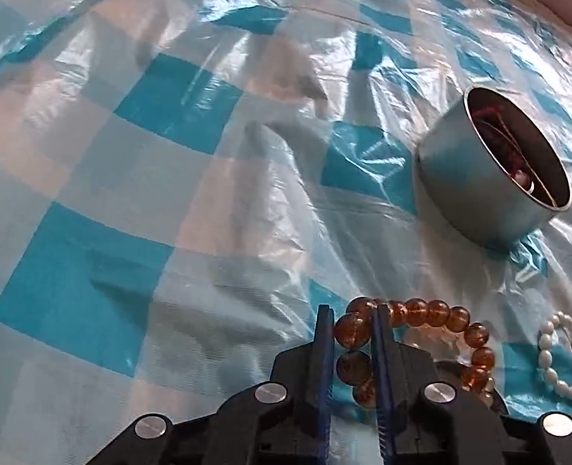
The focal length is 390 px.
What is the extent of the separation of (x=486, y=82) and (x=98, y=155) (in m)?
0.340

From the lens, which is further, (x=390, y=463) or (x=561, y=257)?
(x=561, y=257)

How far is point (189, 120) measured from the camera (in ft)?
0.623

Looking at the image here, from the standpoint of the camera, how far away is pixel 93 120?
0.165 meters

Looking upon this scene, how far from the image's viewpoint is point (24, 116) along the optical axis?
14.0 centimetres

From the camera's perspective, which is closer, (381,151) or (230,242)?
(230,242)

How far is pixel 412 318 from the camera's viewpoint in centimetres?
13.9

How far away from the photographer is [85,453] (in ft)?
0.305

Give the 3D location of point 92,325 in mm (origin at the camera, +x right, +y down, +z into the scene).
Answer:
(-68, 32, 120)

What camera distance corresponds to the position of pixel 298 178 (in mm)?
187

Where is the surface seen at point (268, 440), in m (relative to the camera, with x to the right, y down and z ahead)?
(-0.005, 0.041, 0.070)

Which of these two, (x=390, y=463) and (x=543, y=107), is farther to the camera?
(x=543, y=107)

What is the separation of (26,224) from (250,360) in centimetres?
10.0

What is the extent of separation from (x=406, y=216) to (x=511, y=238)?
0.075 m

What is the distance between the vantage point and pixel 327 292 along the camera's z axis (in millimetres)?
155

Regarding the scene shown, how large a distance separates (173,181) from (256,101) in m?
0.074

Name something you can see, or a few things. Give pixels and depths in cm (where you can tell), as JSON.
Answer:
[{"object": "blue checked plastic sheet", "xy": [95, 122], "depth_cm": 16.5}, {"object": "amber bead bracelet", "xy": [416, 313]}]

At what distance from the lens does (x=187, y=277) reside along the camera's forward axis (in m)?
0.143
